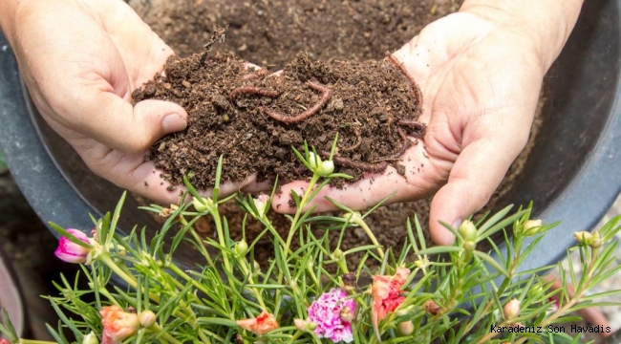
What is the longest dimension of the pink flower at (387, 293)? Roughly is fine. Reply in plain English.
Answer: The overall length of the pink flower at (387, 293) works out to 3 cm.
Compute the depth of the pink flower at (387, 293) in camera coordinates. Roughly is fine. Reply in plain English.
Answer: The pink flower at (387, 293) has a depth from the camera of 33 cm.
